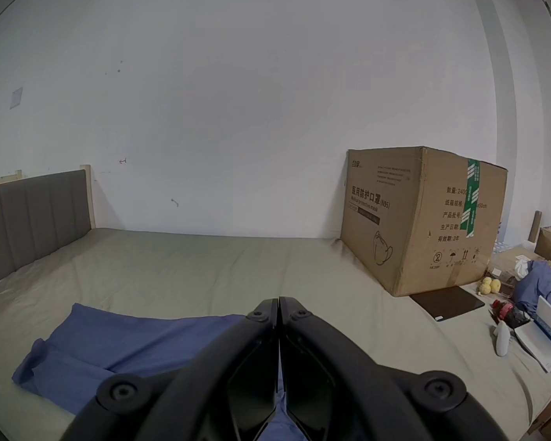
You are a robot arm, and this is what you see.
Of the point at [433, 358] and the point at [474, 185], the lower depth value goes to the point at [433, 358].
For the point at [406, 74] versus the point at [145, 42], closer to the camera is the point at [145, 42].
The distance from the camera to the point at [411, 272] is 0.626 m.
